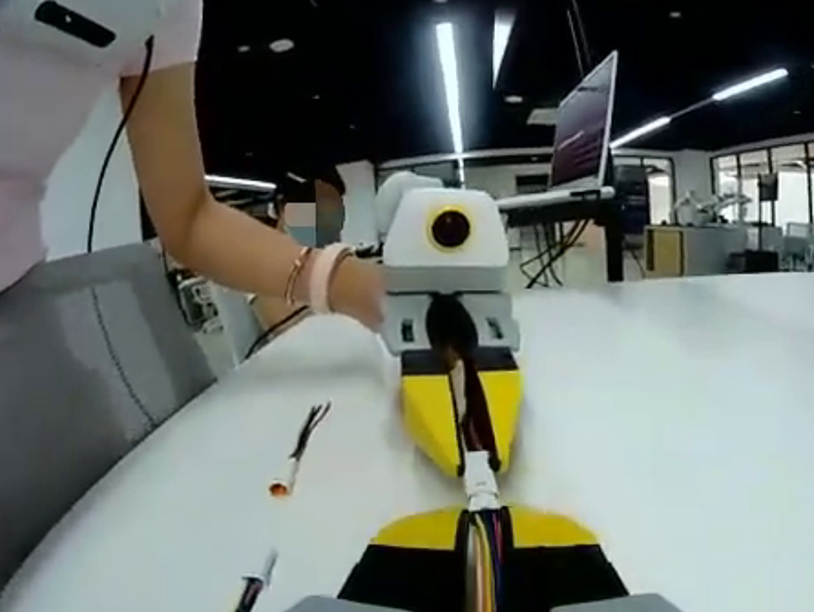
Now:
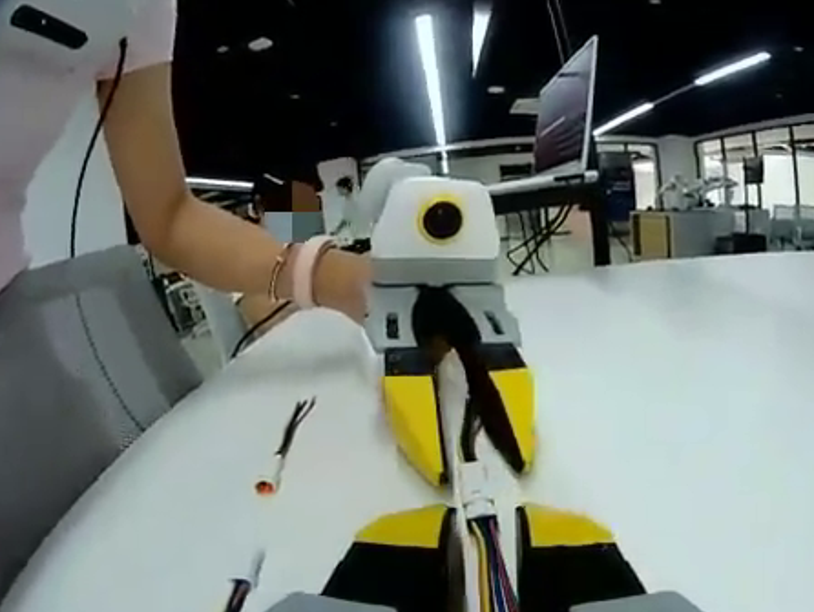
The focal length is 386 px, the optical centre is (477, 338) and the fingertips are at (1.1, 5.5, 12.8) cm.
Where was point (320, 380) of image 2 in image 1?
[335, 386]
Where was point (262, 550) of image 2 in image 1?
[276, 550]
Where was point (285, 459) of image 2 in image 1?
[299, 462]
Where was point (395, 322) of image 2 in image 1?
[410, 327]
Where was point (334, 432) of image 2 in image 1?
[349, 436]
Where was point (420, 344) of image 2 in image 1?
[435, 346]
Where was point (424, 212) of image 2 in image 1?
[433, 221]
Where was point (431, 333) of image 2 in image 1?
[445, 337]
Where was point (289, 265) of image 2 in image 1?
[306, 271]
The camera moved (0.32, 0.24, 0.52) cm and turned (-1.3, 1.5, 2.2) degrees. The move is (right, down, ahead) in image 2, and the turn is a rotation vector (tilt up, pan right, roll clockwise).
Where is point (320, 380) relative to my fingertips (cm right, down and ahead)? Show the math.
In image 1: (335, 386)
Lens distortion: small
Without the rotation = (335, 386) rotated by (1.3, -1.5, -2.2) degrees = (326, 383)
Parallax in x = 326 - 320 = 6 px, too small to triangulate
Estimated depth ≈ 27.9 cm
Right of the camera ≈ -12.1 cm
Down from the camera ≈ 3.3 cm
Offset = (right, down, depth) - fingertips = (-12.1, 3.3, 27.9) - (1.1, 5.5, 12.8) = (-13.2, -2.2, 15.1) cm
Between the fingers? no
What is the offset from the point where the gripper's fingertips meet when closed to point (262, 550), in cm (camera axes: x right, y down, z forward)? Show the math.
In image 1: (276, 550)
Lens distortion: too large to triangulate
Estimated depth ≈ 11.3 cm
Right of the camera ≈ -8.1 cm
Down from the camera ≈ 8.0 cm
Offset = (right, down, depth) - fingertips = (-8.1, 8.0, 11.3) - (1.1, 5.5, 12.8) = (-9.2, 2.5, -1.5) cm
Between the fingers? no
